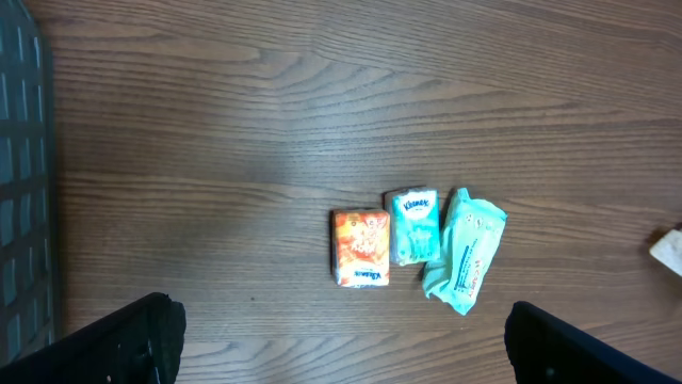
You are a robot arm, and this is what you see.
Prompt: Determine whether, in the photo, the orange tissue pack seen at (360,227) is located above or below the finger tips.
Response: above

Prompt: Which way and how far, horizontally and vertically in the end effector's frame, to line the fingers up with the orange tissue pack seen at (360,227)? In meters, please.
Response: right by 0.017 meters, down by 0.102 meters

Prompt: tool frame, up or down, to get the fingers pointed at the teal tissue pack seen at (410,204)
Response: down

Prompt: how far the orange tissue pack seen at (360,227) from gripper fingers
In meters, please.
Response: 0.233 meters

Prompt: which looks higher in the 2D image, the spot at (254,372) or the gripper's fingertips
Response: the gripper's fingertips

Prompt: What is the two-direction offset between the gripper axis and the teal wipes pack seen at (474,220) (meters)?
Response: right by 0.140 meters, down by 0.116 meters

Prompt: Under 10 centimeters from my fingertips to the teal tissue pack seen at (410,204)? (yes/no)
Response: no

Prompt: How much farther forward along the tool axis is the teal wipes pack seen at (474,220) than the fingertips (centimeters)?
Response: 24.7 centimeters

